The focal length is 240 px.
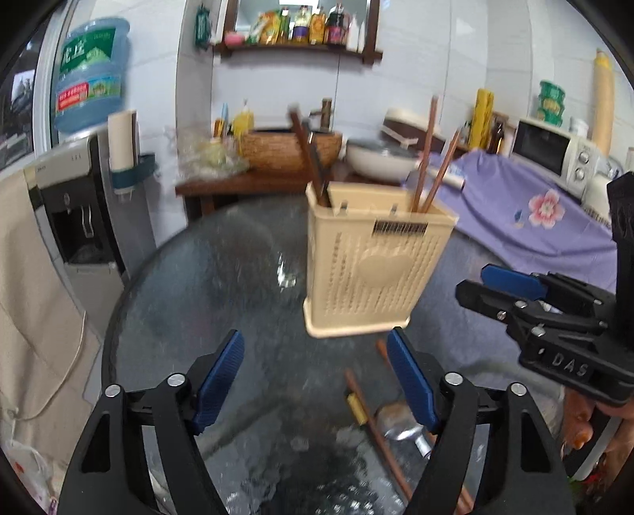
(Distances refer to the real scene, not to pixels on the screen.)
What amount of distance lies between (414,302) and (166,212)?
90.3 centimetres

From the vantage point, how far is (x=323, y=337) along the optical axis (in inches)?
10.94

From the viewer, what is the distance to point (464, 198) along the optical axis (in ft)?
2.420

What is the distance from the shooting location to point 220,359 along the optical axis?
8.5 cm

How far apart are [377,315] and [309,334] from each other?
83mm

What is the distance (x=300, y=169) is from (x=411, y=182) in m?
0.410

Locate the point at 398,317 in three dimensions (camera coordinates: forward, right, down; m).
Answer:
(0.286, 0.101, 0.063)

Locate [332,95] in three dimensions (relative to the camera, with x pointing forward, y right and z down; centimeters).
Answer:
(94.4, 7.5, -81.2)

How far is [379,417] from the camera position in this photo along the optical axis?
0.651ft

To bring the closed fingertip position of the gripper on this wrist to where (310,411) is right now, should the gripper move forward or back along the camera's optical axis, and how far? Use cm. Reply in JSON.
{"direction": "forward", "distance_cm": 7.2}

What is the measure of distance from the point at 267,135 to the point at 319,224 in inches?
25.36

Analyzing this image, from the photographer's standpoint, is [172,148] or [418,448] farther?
[172,148]

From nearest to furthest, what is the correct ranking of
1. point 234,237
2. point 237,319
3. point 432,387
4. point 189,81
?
point 432,387, point 237,319, point 234,237, point 189,81

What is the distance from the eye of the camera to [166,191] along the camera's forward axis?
74.1 cm

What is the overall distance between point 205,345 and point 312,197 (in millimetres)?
201

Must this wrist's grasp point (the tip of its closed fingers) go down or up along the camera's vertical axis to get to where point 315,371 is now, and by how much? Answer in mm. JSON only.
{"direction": "down", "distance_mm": 76}

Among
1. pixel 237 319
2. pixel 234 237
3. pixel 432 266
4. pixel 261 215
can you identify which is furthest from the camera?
pixel 261 215

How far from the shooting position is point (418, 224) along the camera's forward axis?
19.9 cm

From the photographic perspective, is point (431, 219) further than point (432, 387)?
Yes

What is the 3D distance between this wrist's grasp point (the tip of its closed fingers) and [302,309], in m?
0.184

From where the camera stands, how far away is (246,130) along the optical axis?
0.886 meters

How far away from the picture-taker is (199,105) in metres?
0.754

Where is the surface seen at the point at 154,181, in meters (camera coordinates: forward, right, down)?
(0.709, -0.596, -0.314)

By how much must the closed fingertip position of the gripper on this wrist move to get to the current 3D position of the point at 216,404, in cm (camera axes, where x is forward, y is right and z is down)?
(-5.7, -3.7, 1.6)

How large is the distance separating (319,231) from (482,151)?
1203mm

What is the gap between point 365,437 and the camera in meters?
0.181

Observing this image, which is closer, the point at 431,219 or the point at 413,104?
the point at 431,219
